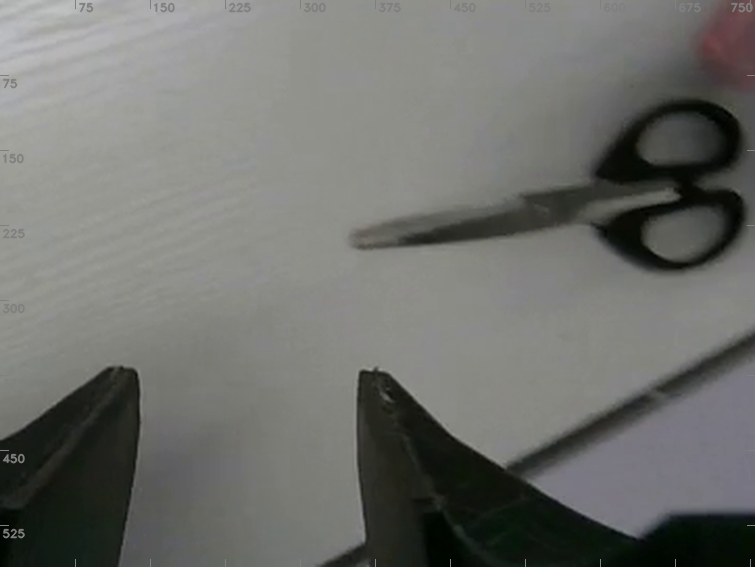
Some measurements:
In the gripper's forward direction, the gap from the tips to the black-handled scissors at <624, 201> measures 136 mm.
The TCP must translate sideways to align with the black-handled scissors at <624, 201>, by 133 mm right.
